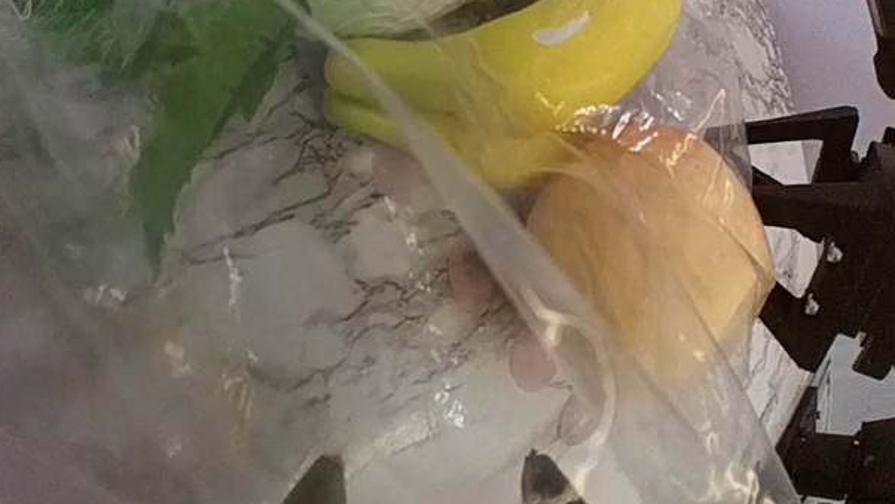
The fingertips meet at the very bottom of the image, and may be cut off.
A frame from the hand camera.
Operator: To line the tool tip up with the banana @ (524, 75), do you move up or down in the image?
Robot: up
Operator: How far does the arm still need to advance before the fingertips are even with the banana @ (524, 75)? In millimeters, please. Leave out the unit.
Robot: 51
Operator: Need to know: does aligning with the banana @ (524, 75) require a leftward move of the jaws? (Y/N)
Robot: N.
